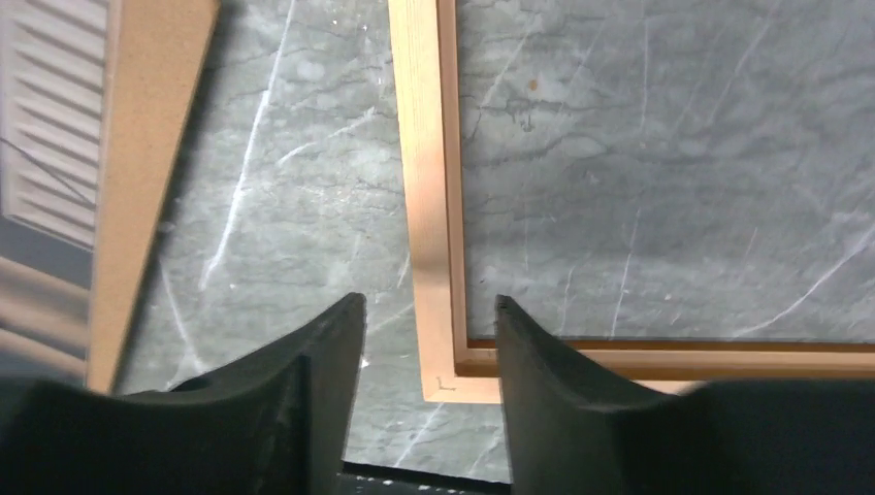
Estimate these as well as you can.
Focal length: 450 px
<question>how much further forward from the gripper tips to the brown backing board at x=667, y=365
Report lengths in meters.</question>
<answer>About 0.006 m</answer>
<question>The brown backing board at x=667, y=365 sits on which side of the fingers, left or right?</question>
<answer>Right</answer>
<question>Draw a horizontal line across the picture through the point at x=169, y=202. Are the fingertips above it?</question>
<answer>No</answer>
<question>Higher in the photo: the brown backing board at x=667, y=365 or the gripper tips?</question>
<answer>The gripper tips</answer>
